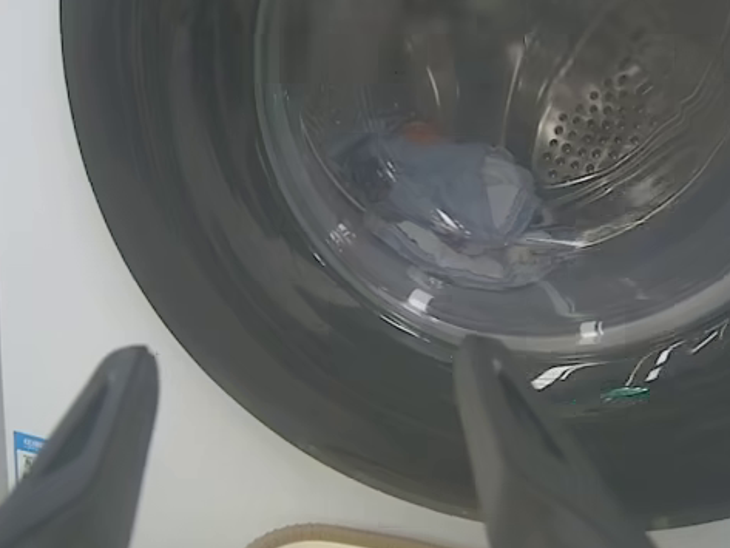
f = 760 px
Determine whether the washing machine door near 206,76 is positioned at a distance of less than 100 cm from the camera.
yes
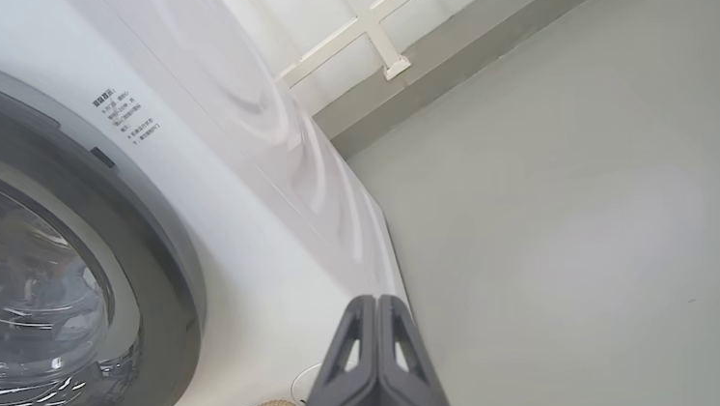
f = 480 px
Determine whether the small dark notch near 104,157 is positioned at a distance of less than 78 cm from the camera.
yes
